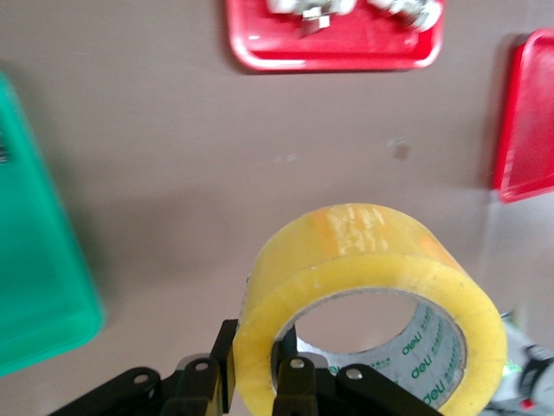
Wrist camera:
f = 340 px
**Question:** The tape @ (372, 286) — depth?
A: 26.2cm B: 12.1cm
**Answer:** B: 12.1cm

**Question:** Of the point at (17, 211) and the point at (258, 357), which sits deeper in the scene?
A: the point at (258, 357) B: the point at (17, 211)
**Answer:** B: the point at (17, 211)

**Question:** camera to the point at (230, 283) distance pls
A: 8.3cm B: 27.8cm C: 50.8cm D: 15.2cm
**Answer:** C: 50.8cm

